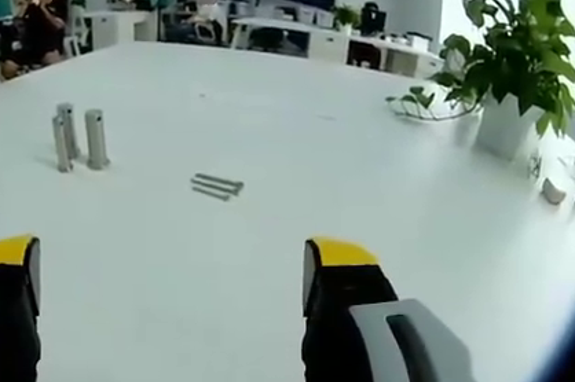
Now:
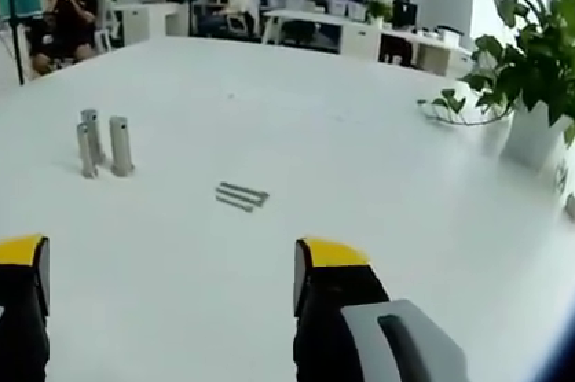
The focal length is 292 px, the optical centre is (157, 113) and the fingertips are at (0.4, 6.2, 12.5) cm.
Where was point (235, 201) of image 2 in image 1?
[212, 191]
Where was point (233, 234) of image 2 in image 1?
[212, 224]
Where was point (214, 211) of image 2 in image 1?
[192, 202]
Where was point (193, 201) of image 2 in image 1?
[170, 193]
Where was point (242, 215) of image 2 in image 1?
[219, 204]
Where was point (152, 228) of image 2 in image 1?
[131, 219]
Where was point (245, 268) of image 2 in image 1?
[228, 255]
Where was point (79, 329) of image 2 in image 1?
[67, 325]
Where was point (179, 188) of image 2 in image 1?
[156, 181]
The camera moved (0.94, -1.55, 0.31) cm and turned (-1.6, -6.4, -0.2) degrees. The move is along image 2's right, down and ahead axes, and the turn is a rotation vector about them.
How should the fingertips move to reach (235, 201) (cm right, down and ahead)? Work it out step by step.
Same point in image 1: (212, 191)
Lens distortion: too large to triangulate
Depth ≈ 27.5 cm
Right of the camera ≈ 7.8 cm
Down from the camera ≈ 8.8 cm
From the fingertips = (right, down, depth) - fingertips = (7.8, 8.8, 27.5) - (0.4, 6.2, 12.5) = (7.4, 2.6, 15.0) cm
If I closed now, would that point be between the fingertips? no
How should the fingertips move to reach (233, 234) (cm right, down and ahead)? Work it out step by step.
Same point in image 1: (212, 224)
Lens distortion: too large to triangulate
Depth ≈ 23.5 cm
Right of the camera ≈ 6.6 cm
Down from the camera ≈ 10.7 cm
From the fingertips = (right, down, depth) - fingertips = (6.6, 10.7, 23.5) - (0.4, 6.2, 12.5) = (6.2, 4.5, 11.0) cm
If I closed now, would that point be between the fingertips? no
